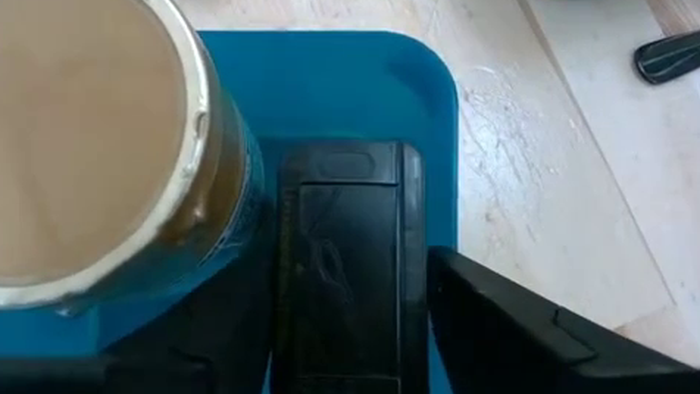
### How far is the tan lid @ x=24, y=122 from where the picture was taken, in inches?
Around 2.7 inches.

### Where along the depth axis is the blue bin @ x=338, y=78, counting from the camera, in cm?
Roughly 13.9 centimetres.

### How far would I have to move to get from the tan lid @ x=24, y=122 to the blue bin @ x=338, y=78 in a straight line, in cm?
About 8.7 centimetres apart.

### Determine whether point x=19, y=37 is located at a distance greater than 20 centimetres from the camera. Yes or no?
no

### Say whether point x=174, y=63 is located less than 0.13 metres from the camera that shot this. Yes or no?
yes

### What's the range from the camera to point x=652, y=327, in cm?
Close to 17.8 centimetres.

